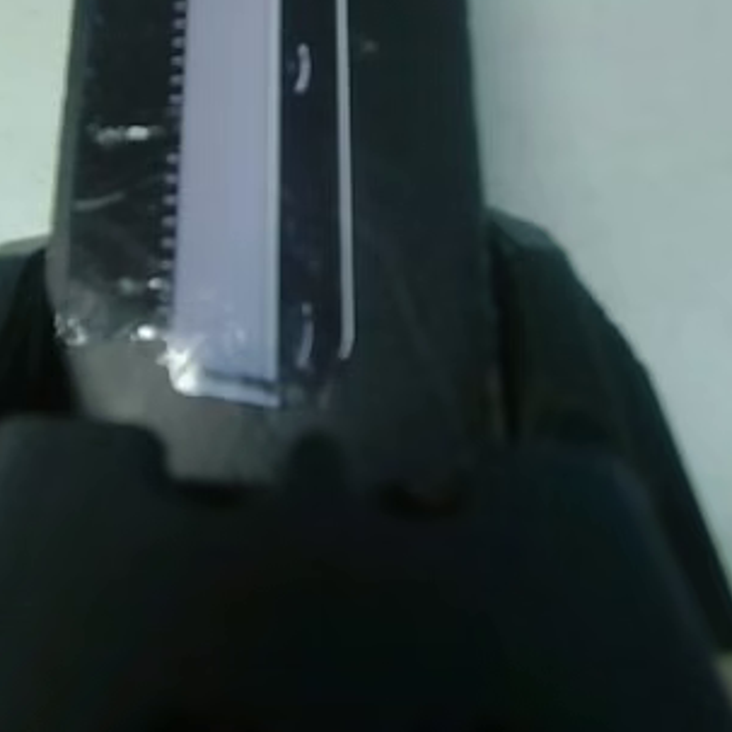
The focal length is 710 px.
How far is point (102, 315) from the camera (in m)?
0.09
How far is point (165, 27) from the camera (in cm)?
9.7
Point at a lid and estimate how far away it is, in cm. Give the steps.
Position in the image: (266, 85)
Edge pixels: (64, 137), (472, 114)
Apparent size = √((472 − 64)² + (137 − 114)²) = 409 px
Physical size ≈ 5.4 cm
Distance = focal length × physical size ÷ apparent size = 710 × 5.4 ÷ 409 = 9.4 cm
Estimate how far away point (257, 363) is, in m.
0.08
